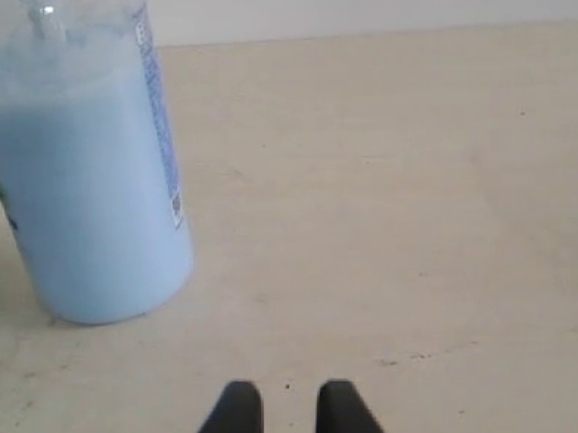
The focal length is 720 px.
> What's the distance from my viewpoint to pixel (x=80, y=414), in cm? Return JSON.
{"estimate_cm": 33.4}
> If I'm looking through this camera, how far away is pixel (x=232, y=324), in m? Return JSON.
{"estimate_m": 0.374}
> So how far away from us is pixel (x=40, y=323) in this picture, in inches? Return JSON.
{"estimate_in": 15.2}
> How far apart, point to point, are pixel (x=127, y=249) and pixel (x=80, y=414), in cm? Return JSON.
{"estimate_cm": 8.0}
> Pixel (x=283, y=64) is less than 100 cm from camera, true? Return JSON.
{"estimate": true}
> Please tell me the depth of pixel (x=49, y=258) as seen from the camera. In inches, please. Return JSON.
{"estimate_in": 14.1}
